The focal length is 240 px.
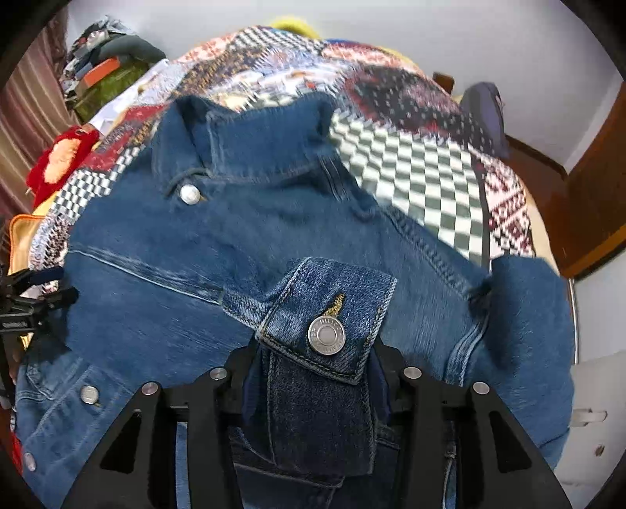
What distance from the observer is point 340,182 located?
0.19 meters

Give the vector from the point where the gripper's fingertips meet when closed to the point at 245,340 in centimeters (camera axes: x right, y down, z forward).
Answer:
(-4.8, 1.4, 1.9)

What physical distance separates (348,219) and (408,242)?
1.94 inches

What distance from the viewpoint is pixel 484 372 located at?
0.10 metres

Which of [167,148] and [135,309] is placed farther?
[167,148]

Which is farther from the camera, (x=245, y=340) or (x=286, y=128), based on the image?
(x=286, y=128)

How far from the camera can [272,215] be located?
18.4 centimetres

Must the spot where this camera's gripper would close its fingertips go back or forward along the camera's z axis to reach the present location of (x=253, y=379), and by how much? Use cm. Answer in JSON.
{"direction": "back", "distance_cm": 4.9}

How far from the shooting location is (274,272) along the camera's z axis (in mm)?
165

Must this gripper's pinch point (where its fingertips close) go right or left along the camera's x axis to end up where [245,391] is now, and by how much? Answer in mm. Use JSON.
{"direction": "left", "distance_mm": 25}

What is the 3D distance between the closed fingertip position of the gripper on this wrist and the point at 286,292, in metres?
0.03

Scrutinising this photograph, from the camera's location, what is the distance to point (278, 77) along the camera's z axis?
0.26 metres

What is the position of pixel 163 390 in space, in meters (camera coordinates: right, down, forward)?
(-0.053, 0.044, 0.062)

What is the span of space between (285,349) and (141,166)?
0.26 meters

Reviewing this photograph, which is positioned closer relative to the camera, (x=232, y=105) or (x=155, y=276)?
(x=155, y=276)

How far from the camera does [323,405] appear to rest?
119 millimetres

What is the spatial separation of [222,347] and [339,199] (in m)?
0.14

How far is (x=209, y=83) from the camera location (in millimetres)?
351

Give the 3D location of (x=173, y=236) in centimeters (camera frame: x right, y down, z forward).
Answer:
(-12.4, -2.4, 18.3)

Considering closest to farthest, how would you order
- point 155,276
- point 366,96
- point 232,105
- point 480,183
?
point 155,276, point 480,183, point 232,105, point 366,96

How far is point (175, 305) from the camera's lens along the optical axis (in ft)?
0.52

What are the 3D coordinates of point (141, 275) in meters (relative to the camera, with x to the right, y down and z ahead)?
(-0.153, 0.010, 0.169)

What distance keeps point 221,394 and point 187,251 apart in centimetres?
14.3

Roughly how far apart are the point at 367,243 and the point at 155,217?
7.82 inches

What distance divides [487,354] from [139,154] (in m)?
0.37

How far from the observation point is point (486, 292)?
0.475 ft

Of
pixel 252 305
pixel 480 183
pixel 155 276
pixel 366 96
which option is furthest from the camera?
pixel 366 96
